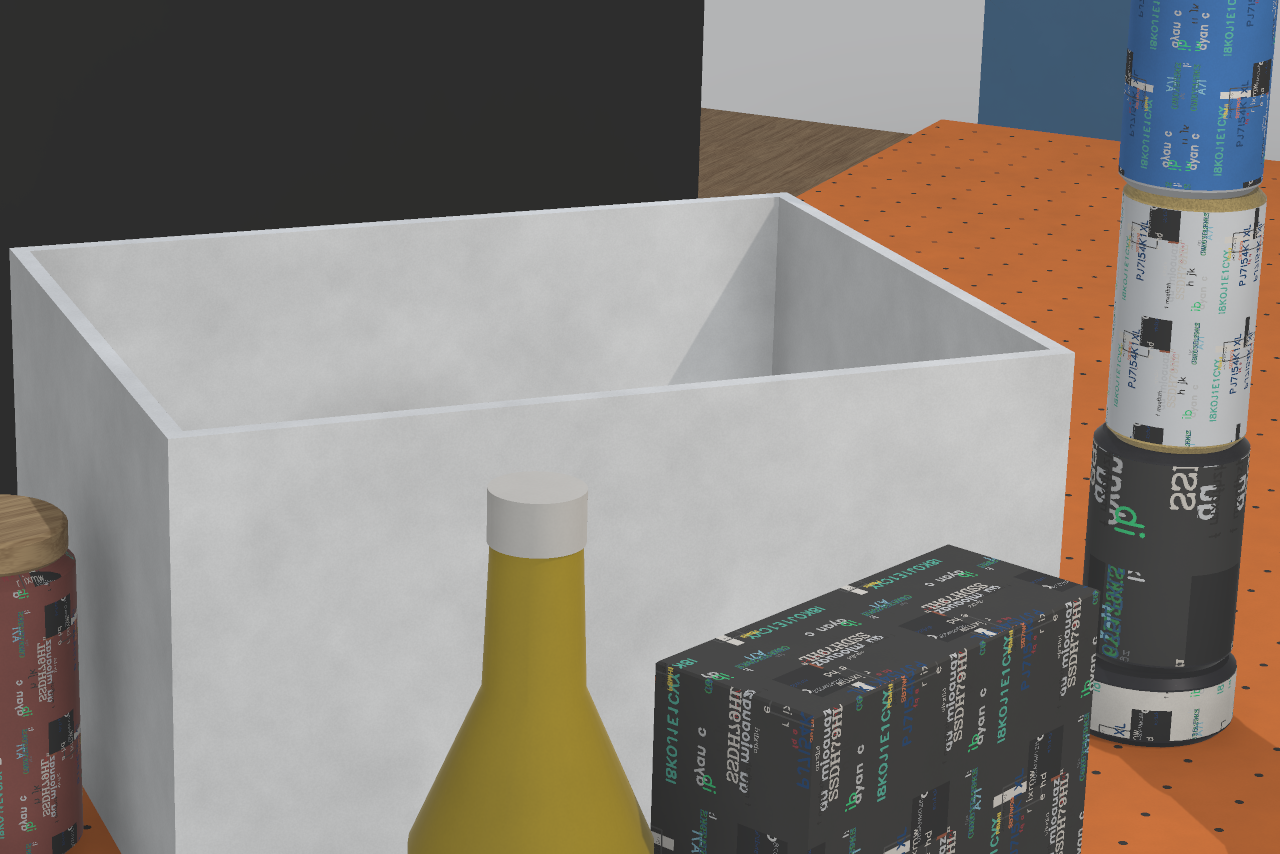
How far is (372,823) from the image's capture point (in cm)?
134.0

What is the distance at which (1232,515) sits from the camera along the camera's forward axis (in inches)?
60.24

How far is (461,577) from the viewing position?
132.2 centimetres

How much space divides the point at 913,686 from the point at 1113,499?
541 millimetres

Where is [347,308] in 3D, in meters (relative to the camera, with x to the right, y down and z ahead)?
(-0.143, -0.058, 1.584)

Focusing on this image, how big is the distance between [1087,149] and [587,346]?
3.986 ft

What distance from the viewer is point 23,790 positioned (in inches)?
53.97

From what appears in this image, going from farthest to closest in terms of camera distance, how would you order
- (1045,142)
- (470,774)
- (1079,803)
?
(1045,142), (1079,803), (470,774)

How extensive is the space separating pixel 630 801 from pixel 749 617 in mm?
395

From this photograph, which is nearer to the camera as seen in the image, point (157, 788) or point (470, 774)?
point (470, 774)

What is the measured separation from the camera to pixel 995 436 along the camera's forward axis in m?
1.399

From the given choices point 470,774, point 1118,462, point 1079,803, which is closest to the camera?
point 470,774

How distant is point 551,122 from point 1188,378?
126.7cm

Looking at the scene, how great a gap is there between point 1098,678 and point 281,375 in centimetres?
42.1

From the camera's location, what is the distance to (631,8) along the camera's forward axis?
2807 millimetres

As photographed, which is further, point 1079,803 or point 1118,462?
point 1118,462

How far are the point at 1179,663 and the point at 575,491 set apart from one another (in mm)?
648

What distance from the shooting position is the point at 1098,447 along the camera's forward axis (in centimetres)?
153.7

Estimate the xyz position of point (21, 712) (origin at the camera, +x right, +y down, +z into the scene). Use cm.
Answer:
(-25.9, 12.0, 136.0)

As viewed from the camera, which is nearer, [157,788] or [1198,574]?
[157,788]

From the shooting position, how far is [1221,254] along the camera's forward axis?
148.0 cm

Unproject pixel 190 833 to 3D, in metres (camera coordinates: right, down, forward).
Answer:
(-0.181, 0.164, 1.310)

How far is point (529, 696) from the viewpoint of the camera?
96.8 centimetres
